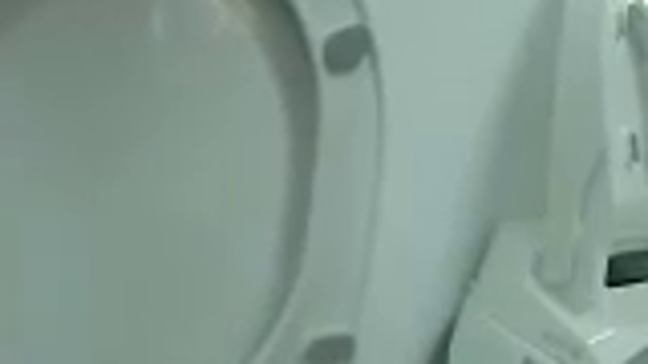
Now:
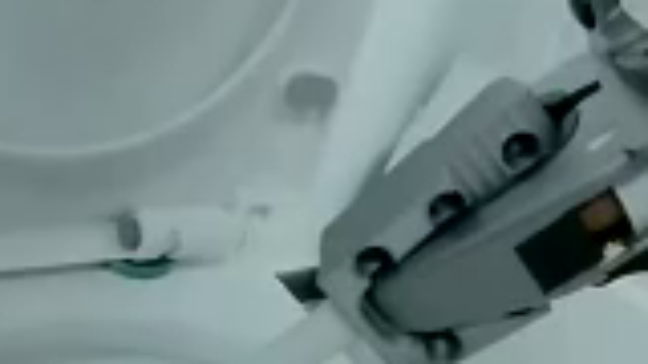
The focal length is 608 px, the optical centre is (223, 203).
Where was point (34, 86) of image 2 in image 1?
out of view
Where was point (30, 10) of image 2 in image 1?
[81, 343]
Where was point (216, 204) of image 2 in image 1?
out of view
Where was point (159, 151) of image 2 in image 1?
out of view
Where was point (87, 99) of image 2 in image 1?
out of view
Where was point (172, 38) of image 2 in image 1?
[200, 337]
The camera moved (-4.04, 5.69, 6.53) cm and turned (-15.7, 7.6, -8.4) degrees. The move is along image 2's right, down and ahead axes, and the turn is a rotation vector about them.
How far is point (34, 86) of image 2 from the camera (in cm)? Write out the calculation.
Match in image 1: out of view, so can't triangulate
Depth ≈ 26.8 cm
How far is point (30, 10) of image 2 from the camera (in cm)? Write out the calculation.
Match in image 1: (81, 343)
Lens distortion: too large to triangulate
Depth ≈ 25.1 cm
